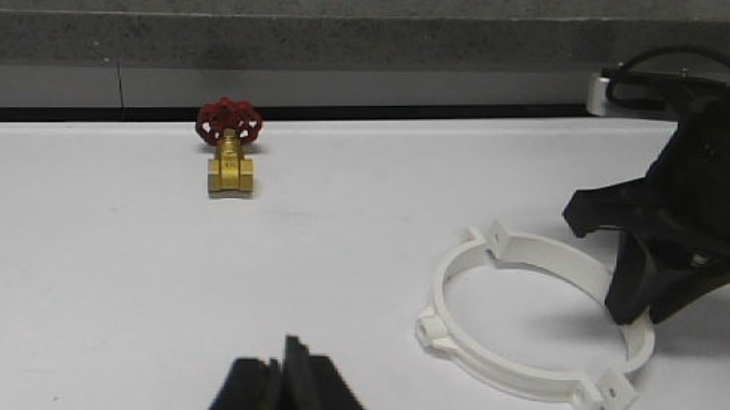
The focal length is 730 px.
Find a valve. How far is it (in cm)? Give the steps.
Pixel: (229, 124)
Edge pixels: (229, 99), (229, 191)
Size in the image = 191 - 99 = 92 px
Actual size ≈ 7.2 cm
Distance = focal length * actual size / size in the image = 730 * 7.2 / 92 = 57.1 cm
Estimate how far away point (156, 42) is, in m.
0.57
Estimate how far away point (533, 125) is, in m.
0.64
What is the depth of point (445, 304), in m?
0.47
